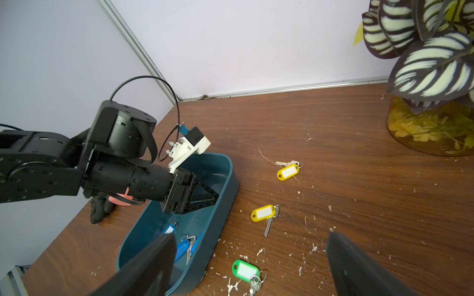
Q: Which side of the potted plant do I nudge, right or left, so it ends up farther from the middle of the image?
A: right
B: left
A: B
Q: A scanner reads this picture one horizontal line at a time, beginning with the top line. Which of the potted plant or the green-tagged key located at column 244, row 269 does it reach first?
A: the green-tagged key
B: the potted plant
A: B
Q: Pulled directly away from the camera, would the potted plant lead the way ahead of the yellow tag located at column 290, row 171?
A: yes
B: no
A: B
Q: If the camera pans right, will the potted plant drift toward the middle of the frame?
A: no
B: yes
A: B
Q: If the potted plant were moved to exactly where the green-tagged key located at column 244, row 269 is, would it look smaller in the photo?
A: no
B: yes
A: B
